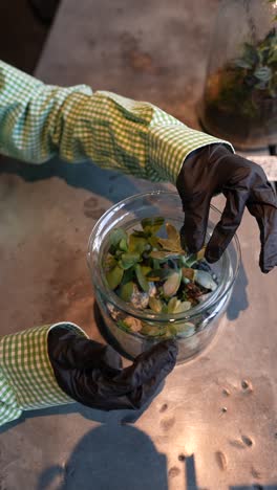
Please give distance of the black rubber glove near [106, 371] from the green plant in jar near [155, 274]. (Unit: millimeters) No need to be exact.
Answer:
153 millimetres
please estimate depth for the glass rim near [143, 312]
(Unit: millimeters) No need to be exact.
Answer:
829 millimetres
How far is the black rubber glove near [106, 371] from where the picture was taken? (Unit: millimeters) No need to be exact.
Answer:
758 millimetres
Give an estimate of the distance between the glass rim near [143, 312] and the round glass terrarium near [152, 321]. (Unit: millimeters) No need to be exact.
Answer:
16 millimetres
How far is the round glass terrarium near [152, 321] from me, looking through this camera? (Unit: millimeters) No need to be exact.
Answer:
826 millimetres
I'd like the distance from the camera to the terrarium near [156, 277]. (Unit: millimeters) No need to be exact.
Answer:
856 millimetres
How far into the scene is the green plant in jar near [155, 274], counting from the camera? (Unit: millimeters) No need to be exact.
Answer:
858 millimetres
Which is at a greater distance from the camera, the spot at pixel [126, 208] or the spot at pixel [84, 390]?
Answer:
the spot at pixel [126, 208]
